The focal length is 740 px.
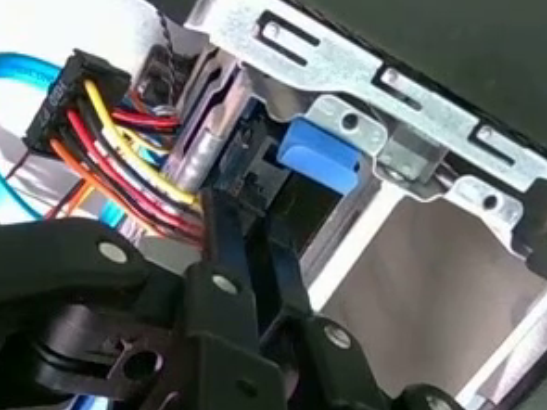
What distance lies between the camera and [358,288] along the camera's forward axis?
0.994 ft

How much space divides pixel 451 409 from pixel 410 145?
0.06 metres

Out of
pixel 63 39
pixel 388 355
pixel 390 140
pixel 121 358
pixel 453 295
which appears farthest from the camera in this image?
pixel 63 39

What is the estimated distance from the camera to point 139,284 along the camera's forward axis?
0.11 metres

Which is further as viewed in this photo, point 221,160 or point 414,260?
point 414,260

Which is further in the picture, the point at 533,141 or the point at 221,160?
the point at 221,160

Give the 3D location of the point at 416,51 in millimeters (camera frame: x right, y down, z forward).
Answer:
(24, -26, 133)

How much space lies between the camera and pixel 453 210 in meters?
0.26

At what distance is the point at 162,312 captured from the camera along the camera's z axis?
0.11 meters

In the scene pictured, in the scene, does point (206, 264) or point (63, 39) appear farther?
point (63, 39)

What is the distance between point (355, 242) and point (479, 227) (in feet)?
0.24

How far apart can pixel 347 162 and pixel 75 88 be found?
0.06m

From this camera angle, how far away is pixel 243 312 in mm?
113

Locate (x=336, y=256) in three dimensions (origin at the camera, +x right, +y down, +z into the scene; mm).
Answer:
(14, 12, 169)

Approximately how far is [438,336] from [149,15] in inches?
6.48

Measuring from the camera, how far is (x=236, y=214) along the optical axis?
0.15m

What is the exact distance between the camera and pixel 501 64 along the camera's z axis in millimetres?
135

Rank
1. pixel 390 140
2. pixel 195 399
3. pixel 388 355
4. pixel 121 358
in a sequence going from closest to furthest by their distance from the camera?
pixel 195 399
pixel 121 358
pixel 390 140
pixel 388 355

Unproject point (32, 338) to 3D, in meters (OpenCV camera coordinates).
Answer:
(-0.034, 0.019, 0.101)

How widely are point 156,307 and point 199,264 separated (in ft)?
0.04

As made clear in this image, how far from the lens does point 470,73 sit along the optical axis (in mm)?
135

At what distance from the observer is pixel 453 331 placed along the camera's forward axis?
0.20m
